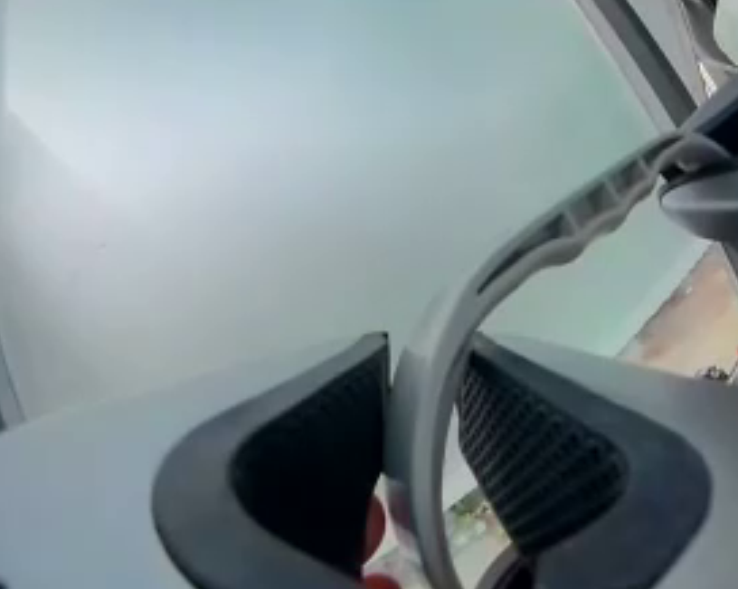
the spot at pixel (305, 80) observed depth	71.2 cm.
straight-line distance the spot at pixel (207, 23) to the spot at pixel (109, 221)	42.6 cm.
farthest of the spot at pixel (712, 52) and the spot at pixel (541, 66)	The spot at pixel (712, 52).
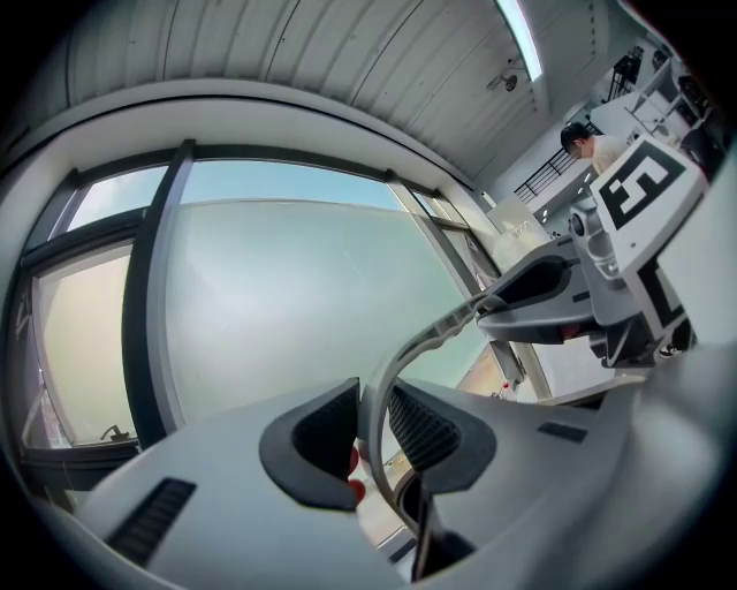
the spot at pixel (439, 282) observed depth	113.6 cm.
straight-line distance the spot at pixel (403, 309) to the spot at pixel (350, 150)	137.1 cm.
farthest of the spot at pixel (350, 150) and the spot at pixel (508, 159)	The spot at pixel (508, 159).
